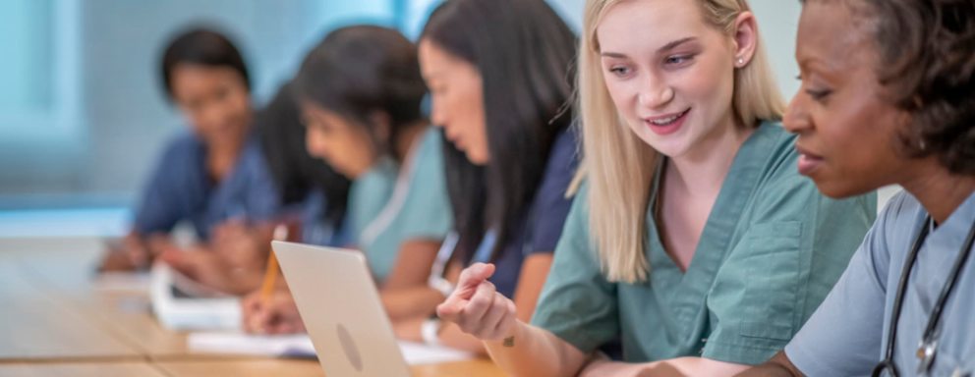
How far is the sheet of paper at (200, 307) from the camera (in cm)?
271.3
